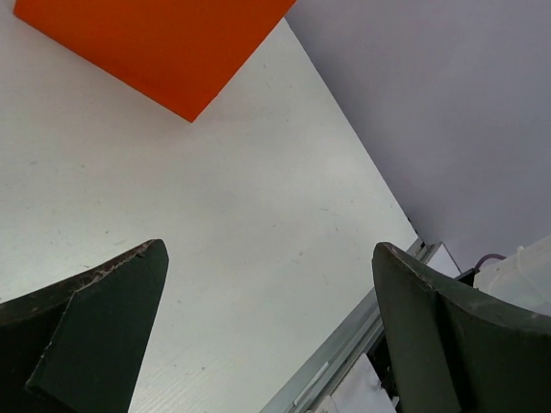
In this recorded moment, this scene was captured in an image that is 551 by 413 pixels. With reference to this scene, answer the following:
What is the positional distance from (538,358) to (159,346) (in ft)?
1.09

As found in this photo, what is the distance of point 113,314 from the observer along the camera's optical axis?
0.11m

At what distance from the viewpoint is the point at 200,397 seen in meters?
0.34

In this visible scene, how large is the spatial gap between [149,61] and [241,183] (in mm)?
178

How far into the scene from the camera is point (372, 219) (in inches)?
26.13

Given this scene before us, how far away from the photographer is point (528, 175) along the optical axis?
0.66m

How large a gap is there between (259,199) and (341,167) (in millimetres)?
229

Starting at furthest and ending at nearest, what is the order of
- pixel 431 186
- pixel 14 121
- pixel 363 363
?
pixel 431 186
pixel 363 363
pixel 14 121

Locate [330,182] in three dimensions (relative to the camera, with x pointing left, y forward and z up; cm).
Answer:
(-9.1, 62.8, 4.1)

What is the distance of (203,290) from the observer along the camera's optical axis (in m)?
0.39

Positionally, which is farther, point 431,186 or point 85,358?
point 431,186

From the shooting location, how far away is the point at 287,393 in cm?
40.2

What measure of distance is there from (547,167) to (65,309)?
76.5 centimetres

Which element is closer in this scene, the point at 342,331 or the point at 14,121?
the point at 14,121

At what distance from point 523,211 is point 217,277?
59.1cm

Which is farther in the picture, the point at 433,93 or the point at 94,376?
the point at 433,93

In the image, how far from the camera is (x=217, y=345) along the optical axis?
37.2 cm

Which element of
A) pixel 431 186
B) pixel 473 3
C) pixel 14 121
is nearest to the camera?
pixel 14 121

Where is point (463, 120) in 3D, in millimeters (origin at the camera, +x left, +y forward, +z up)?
(-351, 693, 160)

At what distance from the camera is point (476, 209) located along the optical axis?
72.7cm

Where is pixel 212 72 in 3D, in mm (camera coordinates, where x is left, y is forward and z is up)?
(68, 413, 147)

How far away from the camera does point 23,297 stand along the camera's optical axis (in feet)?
0.30

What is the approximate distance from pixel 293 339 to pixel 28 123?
350 millimetres
